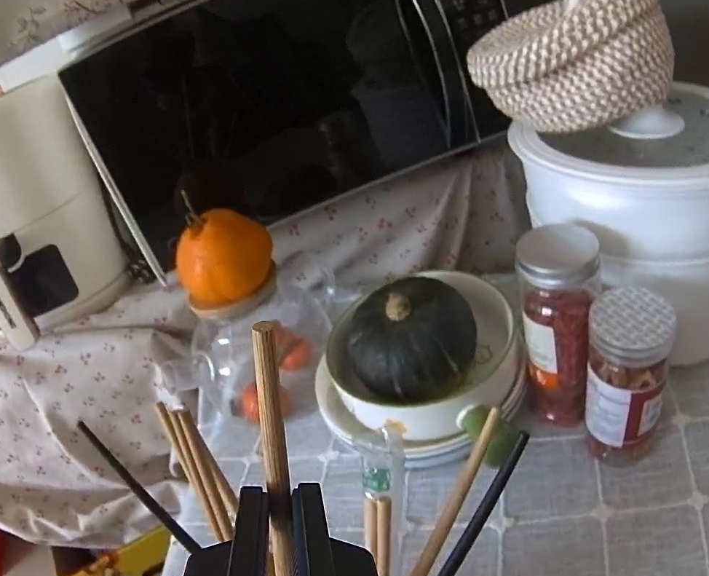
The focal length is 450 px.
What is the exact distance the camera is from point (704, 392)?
1.199 feet

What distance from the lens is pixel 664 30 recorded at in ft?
1.054

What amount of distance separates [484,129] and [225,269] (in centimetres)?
34.5

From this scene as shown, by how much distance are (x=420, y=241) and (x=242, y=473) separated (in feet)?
1.163

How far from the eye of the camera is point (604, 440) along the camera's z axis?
339mm

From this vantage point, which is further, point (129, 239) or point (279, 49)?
point (129, 239)

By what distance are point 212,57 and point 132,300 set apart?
293 millimetres

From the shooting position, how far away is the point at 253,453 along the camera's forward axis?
1.482 feet

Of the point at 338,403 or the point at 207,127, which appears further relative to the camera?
the point at 207,127

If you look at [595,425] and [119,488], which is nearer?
[595,425]

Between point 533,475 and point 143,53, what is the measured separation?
482mm

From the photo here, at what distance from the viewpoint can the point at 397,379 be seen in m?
0.371

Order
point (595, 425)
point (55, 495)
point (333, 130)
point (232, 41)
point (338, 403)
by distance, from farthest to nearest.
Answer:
1. point (55, 495)
2. point (333, 130)
3. point (232, 41)
4. point (338, 403)
5. point (595, 425)

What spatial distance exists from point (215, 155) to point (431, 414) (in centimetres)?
32.2

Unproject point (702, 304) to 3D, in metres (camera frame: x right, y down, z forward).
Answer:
(0.267, 0.004, 0.346)

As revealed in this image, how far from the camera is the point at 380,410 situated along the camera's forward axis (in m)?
0.369

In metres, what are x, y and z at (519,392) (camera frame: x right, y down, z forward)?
(0.127, 0.075, 0.387)

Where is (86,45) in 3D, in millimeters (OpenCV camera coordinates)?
(-234, -232, 411)

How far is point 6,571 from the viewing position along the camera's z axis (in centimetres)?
74.4

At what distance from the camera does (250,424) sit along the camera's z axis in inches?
19.01

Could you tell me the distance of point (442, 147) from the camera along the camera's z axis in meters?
0.579

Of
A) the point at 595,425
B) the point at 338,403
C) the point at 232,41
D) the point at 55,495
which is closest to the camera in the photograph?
the point at 595,425

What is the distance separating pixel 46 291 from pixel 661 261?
607 mm
